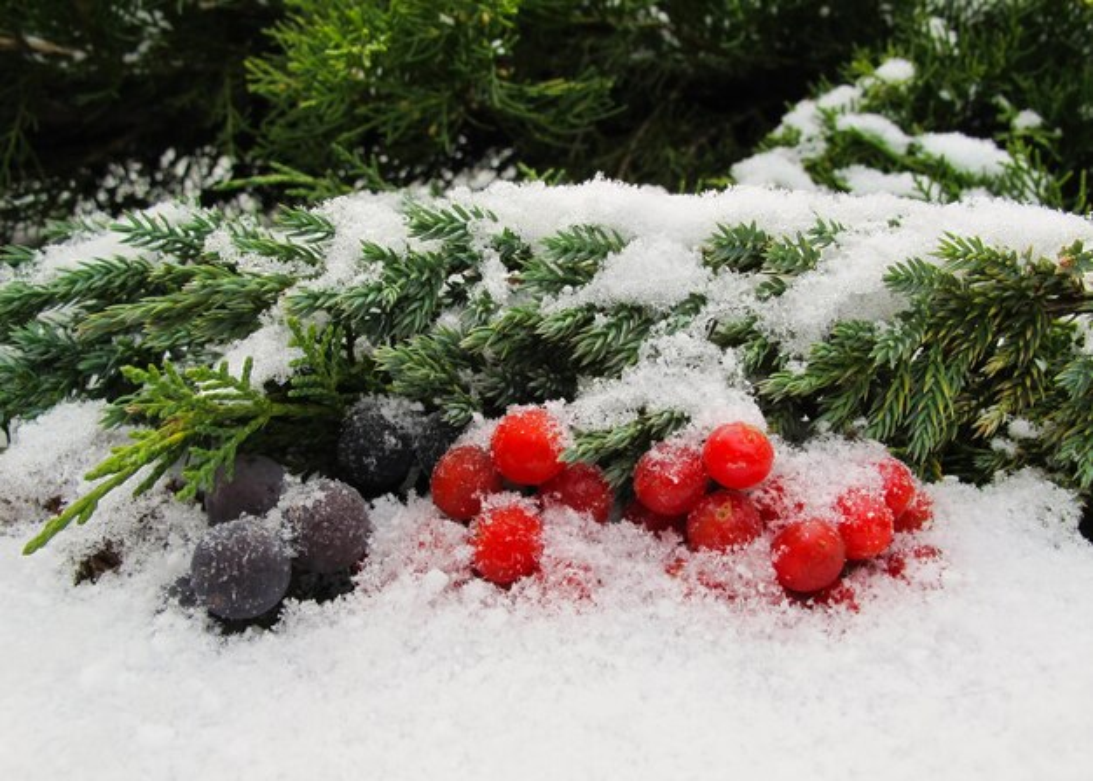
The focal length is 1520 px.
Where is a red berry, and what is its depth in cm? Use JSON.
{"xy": [463, 481], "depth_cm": 21.7}
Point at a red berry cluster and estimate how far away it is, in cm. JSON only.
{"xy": [676, 502], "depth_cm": 21.0}
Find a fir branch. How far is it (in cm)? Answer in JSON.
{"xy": [180, 434], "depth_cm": 20.6}
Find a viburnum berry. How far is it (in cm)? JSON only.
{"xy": [507, 544], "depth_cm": 20.9}
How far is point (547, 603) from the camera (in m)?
0.208
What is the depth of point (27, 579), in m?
0.223
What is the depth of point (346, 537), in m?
0.213
